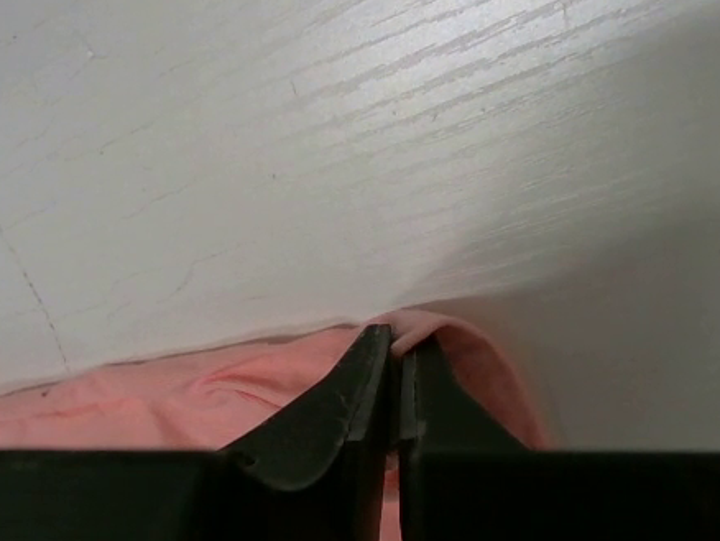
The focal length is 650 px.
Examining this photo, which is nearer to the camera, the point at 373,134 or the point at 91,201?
the point at 373,134

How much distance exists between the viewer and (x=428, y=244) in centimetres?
14.3

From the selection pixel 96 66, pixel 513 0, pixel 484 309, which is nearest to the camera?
pixel 513 0

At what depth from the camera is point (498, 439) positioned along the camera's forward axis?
82mm

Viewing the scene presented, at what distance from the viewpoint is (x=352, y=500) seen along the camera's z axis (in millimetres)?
82

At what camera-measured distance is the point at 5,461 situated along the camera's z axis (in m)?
0.04

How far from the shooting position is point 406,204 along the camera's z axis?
0.467 feet

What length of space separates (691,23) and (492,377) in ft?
0.27

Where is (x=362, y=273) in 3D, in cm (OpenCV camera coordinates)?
(0.1, 0.1, 15.2)

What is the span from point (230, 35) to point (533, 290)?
8.8 centimetres

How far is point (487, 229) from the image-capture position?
0.14 meters

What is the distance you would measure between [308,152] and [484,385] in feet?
0.22

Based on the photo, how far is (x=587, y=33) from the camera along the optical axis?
11.8 cm

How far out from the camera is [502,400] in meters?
0.14

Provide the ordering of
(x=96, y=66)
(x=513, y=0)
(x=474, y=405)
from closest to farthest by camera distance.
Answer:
(x=474, y=405) → (x=513, y=0) → (x=96, y=66)

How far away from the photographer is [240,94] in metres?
0.15

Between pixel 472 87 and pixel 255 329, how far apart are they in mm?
82

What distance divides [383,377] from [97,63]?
10.9 centimetres

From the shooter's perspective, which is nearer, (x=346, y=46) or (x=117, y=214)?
(x=346, y=46)

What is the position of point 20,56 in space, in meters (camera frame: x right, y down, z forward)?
(-0.086, -0.055, 0.173)

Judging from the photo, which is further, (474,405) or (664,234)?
(664,234)

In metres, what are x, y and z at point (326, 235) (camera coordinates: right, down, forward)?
(-0.007, -0.008, 0.153)

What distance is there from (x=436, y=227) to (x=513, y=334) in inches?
1.16
